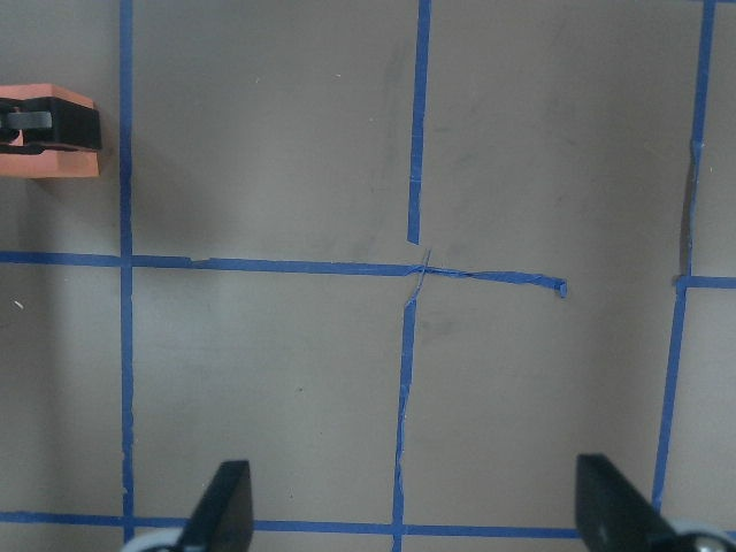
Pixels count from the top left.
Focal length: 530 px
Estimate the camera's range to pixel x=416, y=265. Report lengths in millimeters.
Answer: Somewhere near 459 millimeters.
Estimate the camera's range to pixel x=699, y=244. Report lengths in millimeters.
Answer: Somewhere near 460 millimeters.
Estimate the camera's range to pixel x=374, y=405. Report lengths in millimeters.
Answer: Somewhere near 473 millimeters.
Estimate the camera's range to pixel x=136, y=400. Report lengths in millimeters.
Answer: Somewhere near 468 millimeters.
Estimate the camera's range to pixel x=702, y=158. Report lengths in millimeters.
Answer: Somewhere near 451 millimeters.
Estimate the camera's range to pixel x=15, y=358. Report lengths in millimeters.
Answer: Somewhere near 461 millimeters.
